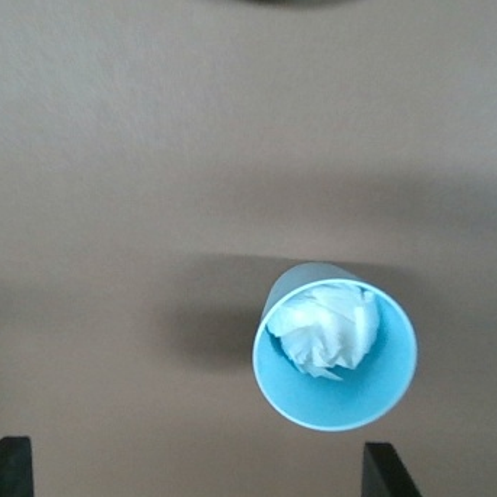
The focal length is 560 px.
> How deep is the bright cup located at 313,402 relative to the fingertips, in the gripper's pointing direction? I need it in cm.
13.1 cm.
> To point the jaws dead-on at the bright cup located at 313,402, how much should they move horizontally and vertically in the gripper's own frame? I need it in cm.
Go 5.2 cm to the right and 2.4 cm down.
